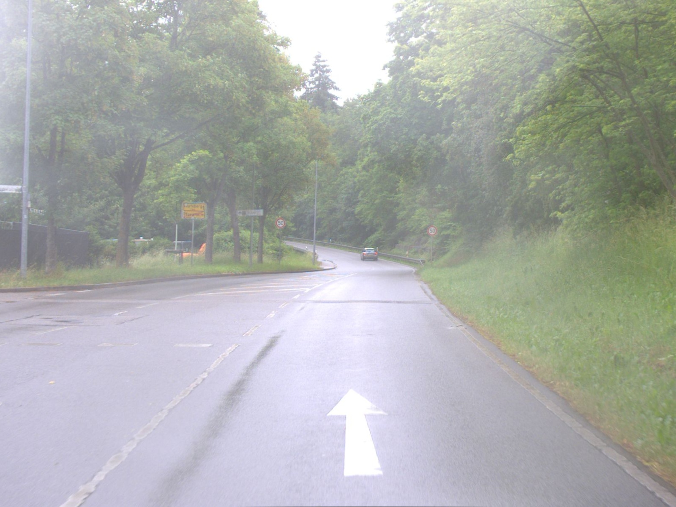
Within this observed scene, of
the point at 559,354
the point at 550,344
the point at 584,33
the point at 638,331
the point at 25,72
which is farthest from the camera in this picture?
the point at 25,72

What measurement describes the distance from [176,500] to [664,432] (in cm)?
408

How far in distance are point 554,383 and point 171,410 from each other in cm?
445

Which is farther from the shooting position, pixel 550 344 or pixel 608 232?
pixel 608 232

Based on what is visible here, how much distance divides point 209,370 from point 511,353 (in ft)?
15.0

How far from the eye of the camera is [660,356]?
1786 cm

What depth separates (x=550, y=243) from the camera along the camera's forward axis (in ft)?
158

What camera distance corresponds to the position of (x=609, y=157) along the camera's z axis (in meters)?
38.1

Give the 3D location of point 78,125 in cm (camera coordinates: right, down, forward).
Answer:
(-732, -358, 4092)

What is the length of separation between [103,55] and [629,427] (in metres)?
33.5

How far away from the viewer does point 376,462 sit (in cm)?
947

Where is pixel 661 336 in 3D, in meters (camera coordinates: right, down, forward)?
(4.28, 1.09, 19.10)

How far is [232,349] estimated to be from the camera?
18.4 metres

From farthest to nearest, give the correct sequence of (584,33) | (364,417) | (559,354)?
1. (584,33)
2. (559,354)
3. (364,417)

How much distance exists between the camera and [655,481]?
28.9 feet

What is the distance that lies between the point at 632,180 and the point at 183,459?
2719cm

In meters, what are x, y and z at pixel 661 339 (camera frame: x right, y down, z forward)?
(4.27, 1.14, 19.06)

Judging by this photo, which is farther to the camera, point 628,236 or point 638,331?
point 628,236

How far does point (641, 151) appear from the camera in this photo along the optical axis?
114 ft

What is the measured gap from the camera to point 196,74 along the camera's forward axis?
163ft

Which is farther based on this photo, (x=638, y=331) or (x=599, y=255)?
(x=599, y=255)

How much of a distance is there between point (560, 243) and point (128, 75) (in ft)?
46.2

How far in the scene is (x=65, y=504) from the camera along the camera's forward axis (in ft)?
26.4
